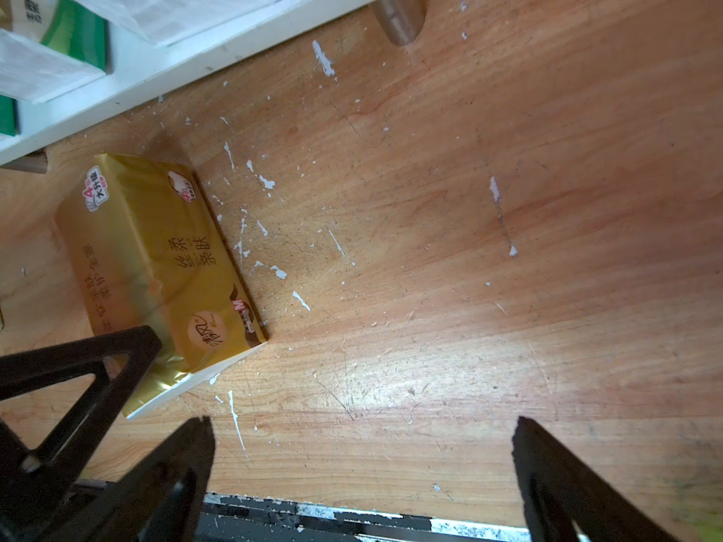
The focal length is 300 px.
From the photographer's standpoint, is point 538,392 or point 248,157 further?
point 248,157

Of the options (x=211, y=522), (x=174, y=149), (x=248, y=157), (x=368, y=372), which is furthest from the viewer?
(x=211, y=522)

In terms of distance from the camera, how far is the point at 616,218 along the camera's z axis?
14.6 centimetres

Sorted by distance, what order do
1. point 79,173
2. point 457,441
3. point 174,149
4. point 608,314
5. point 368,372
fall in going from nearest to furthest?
point 608,314, point 457,441, point 368,372, point 174,149, point 79,173

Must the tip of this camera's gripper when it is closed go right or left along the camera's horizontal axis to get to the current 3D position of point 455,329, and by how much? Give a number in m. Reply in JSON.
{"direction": "right", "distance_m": 0.055}

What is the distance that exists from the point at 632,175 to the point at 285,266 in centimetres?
21.3

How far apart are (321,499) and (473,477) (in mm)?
123

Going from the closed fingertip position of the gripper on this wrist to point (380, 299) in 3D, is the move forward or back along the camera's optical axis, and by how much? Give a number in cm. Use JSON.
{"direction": "forward", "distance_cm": 10.7}

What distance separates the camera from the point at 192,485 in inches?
3.38

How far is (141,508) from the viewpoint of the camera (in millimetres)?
66

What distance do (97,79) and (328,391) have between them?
256 mm

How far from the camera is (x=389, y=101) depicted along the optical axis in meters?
0.189

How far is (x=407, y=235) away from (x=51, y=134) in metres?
0.303

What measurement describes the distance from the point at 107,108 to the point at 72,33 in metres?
0.046

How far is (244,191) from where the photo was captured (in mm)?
246

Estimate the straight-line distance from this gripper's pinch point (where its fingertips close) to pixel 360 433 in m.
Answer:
0.137

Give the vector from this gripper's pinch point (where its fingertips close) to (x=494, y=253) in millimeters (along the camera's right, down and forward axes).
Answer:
(73, -58, 75)

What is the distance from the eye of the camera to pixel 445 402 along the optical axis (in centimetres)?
19.1

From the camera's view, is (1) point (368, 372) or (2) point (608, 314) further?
(1) point (368, 372)

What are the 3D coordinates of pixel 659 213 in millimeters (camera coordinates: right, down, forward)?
(139, -25, 139)

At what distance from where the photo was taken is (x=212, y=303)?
22.4cm

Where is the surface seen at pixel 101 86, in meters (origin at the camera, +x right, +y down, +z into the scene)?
(-0.174, -0.116, 0.204)

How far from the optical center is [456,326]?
0.184m

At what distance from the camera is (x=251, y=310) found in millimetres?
249

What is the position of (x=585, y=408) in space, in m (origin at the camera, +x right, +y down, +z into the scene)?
(0.118, 0.068, 0.159)

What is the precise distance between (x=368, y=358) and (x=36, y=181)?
490mm

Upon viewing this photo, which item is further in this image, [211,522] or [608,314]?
[211,522]
